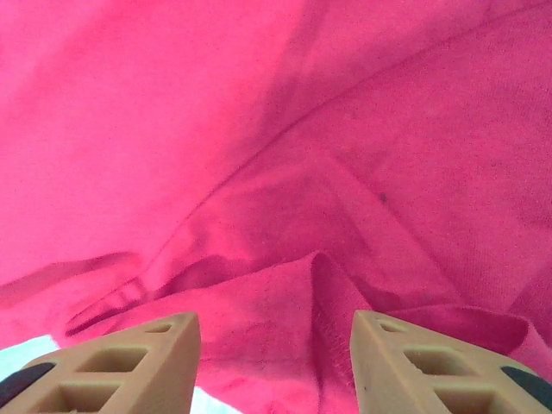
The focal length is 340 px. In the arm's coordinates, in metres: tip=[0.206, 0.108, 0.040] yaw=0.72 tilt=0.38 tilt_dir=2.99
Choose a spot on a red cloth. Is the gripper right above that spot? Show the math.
Red cloth: at (272, 168)
Spot straight below the gripper: (296, 287)
Offset right in the image ≈ -0.009 m
Offset up in the image ≈ 0.041 m
Image right, in the arm's axes = (cos(yaw), sin(yaw)) = (cos(0.72), sin(0.72)) = (0.752, 0.659)
Image up, in the arm's axes = (-sin(yaw), cos(yaw)) = (-0.659, 0.752)
Move = offset right × image right + offset up × image up = -0.009 × (0.752, 0.659) + 0.041 × (-0.659, 0.752) = (-0.034, 0.025) m
Target = tip + move = (0.206, 0.108) + (-0.034, 0.025) = (0.172, 0.133) m
Length of the move = √((-0.034)² + 0.025²) = 0.042 m
Lined up (within 0.02 m)? 0.042 ≥ 0.02, so no
